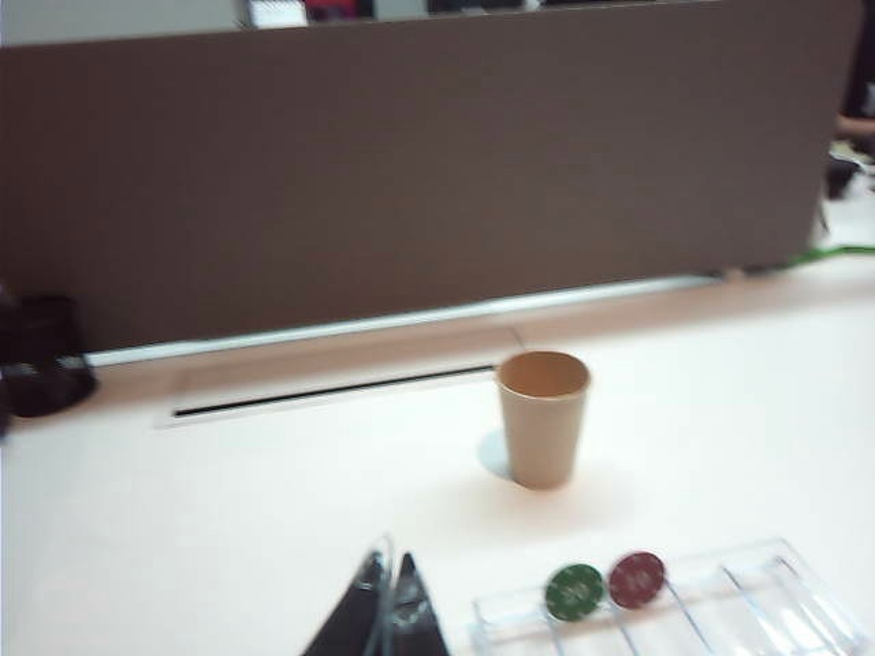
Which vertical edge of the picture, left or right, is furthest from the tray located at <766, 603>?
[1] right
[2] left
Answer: [2] left
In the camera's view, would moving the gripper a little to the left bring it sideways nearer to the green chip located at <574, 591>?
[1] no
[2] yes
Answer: [1] no
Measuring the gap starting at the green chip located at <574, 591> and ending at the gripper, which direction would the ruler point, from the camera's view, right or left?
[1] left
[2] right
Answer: [1] left
